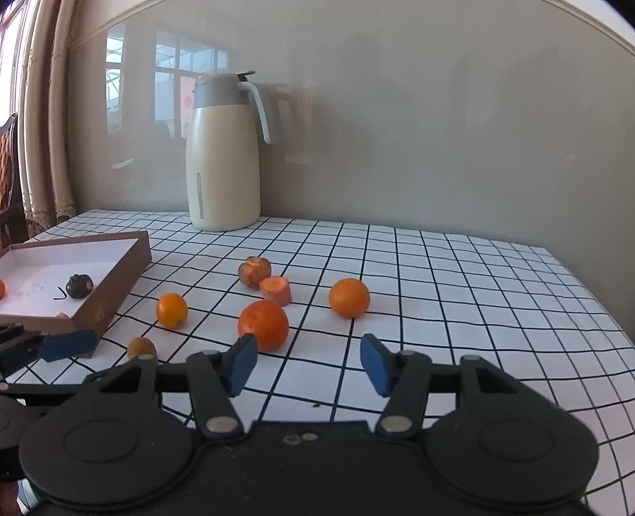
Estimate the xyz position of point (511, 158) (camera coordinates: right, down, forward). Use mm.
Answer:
(369, -207, 425)

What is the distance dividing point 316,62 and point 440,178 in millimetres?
307

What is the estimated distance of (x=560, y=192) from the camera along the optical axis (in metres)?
0.417

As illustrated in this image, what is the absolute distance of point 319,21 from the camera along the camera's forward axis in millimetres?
397

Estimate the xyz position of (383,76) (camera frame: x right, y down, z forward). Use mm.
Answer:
(127, -338, 424)

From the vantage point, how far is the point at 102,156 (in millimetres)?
616

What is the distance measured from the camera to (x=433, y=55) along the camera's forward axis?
15.11 inches

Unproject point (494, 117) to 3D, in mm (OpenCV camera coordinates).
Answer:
(329, -274, 403)

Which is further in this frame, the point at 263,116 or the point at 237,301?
the point at 263,116

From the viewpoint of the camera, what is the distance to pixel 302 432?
0.055m

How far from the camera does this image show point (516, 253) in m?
0.437

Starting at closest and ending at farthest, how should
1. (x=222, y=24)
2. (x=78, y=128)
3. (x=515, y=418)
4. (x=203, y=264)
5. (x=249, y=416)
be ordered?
(x=515, y=418) → (x=249, y=416) → (x=203, y=264) → (x=222, y=24) → (x=78, y=128)

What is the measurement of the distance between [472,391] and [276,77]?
0.567 m

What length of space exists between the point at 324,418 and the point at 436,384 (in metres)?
0.121

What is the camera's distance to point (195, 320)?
10.84 inches

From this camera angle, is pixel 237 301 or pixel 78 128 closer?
pixel 237 301

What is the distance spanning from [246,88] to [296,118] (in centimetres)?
11.7

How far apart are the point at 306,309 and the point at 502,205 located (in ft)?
1.433

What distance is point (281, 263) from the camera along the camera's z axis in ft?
1.280

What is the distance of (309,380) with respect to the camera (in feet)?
0.702

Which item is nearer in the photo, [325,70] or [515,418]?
[515,418]

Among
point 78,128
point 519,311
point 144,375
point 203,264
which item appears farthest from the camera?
point 78,128

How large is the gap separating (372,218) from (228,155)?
281mm
